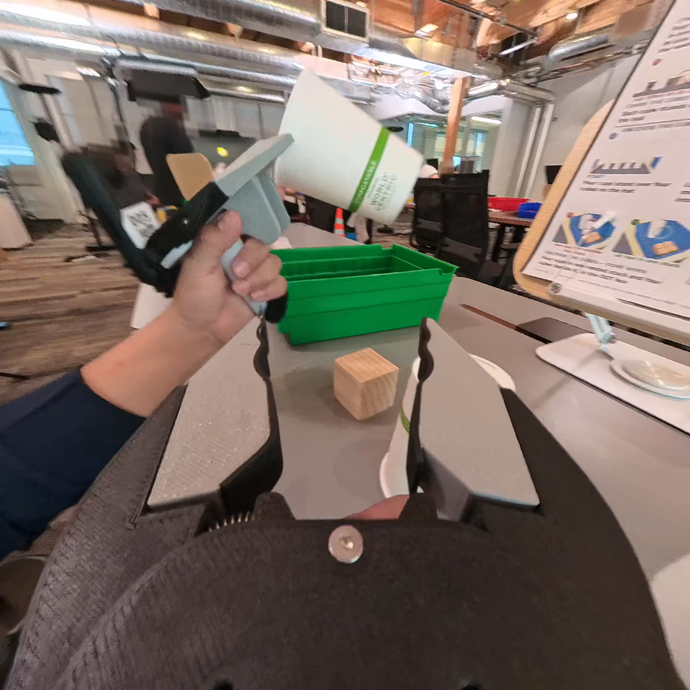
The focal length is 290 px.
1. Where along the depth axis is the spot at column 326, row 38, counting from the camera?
373.7 cm
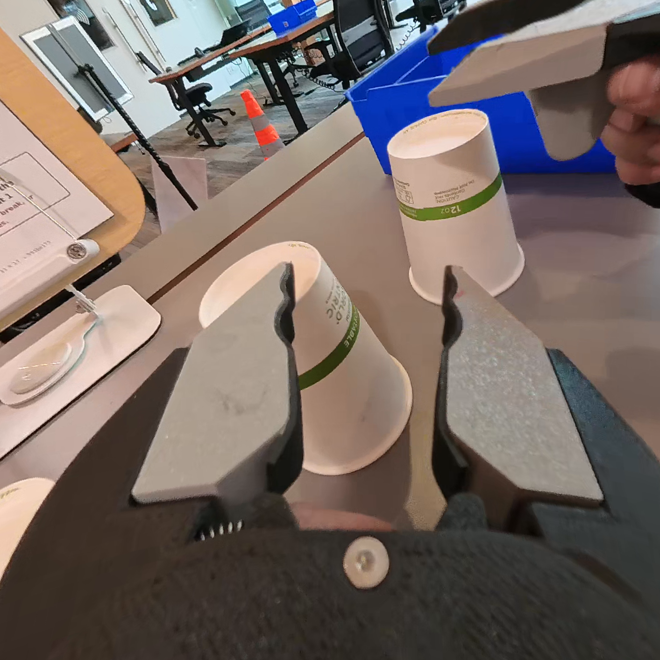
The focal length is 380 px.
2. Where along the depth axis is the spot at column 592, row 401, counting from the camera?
7.4 cm
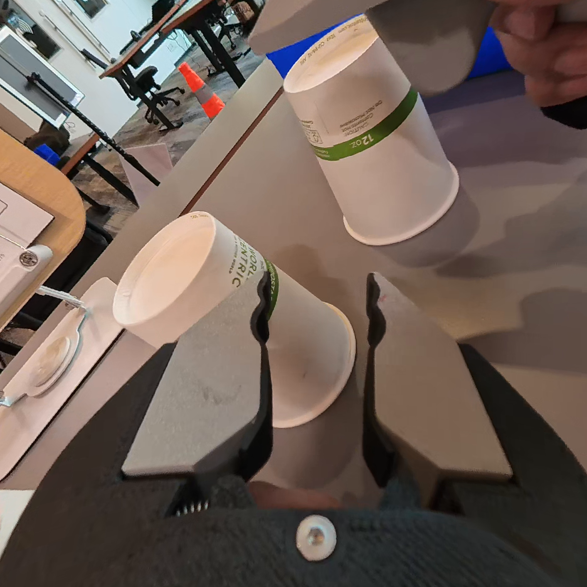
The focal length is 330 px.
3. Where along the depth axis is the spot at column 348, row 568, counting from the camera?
4.5 cm
